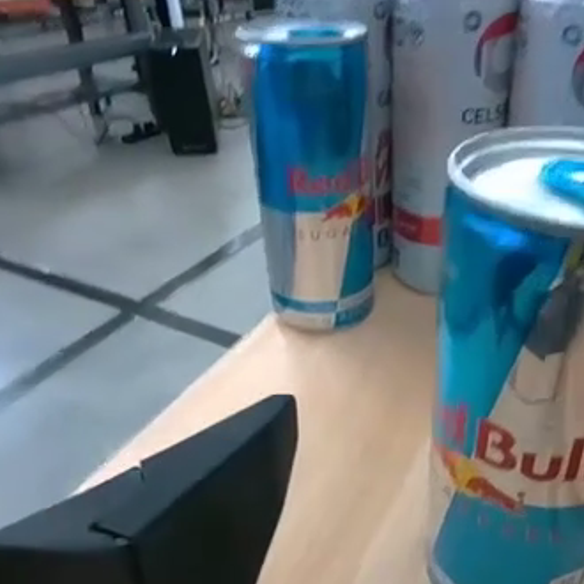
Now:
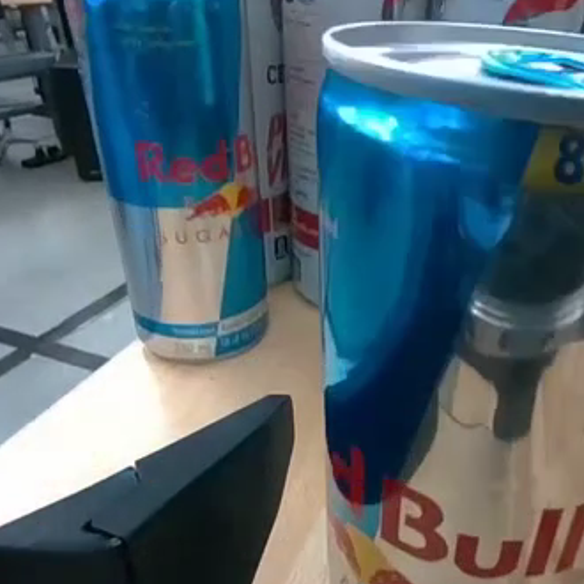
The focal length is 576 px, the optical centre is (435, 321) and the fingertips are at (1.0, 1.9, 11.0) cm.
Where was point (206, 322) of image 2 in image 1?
[328, 301]
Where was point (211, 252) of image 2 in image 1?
[336, 245]
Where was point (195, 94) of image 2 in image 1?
[330, 130]
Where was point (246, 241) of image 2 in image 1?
[361, 236]
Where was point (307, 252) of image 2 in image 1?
[405, 244]
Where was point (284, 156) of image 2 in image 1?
[388, 165]
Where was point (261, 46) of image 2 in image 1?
[376, 79]
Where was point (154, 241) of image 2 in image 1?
[292, 236]
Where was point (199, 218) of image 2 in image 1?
[329, 220]
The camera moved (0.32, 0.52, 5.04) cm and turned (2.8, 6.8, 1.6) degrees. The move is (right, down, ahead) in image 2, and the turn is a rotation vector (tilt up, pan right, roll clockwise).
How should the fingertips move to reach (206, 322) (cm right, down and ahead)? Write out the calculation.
Match in image 1: (328, 301)
Lens distortion: small
Without the rotation = (328, 301) rotated by (-2.8, -6.8, -1.6) degrees = (255, 333)
Disparity in x = 255 - 206 = 49 px
Pixels from centre = 255 - 435 = -180 px
Depth = (focal length * move right - pixels from centre * move ahead) / disparity = (576 * 0.32 - (-180) * 5.04) / 49 = (184.32 - (-907.2)) / 49 = 1091.52 / 49 = 22.3 cm
Right of the camera = (x - centre x) * depth / focal length = (206 - 435) * 22.3 / 576 = -8.9 cm
Down from the camera = (y - centre y) * depth / focal length = (322 - 321) * 22.3 / 576 = 0.0 cm
Offset = (right, down, depth) - fingertips = (-8.9, 0.0, 22.3) - (1.0, 1.9, 11.0) = (-9.9, -1.9, 11.3) cm
Between the fingers? no
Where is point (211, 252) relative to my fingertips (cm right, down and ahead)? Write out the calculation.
Match in image 1: (336, 245)
Lens distortion: small
Without the rotation = (336, 245) rotated by (-2.8, -6.8, -1.6) degrees = (263, 276)
Disparity in x = 263 - 211 = 52 px
Pixels from centre = 263 - 435 = -172 px
Depth = (focal length * move right - pixels from centre * move ahead) / disparity = (576 * 0.32 - (-172) * 5.04) / 52 = (184.32 - (-866.88)) / 52 = 1051.2 / 52 = 20.2 cm
Right of the camera = (x - centre x) * depth / focal length = (211 - 435) * 20.2 / 576 = -7.9 cm
Down from the camera = (y - centre y) * depth / focal length = (252 - 321) * 20.2 / 576 = -2.4 cm
Offset = (right, down, depth) - fingertips = (-7.9, -2.4, 20.2) - (1.0, 1.9, 11.0) = (-8.9, -4.3, 9.2) cm
Between the fingers? no
